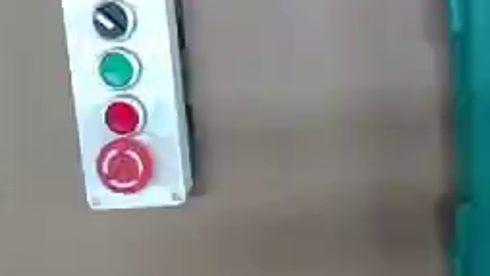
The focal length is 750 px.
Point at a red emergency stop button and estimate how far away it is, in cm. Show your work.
Position in the image: (122, 165)
Opposite edges: (97, 165), (153, 165)
Apparent size = 153 - 97 = 56 px
Physical size ≈ 3.8 cm
Depth = focal length · physical size / apparent size = 750 · 3.8 / 56 = 50.9 cm
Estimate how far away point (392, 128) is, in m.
0.588
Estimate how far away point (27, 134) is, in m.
0.597
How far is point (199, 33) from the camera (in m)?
0.577
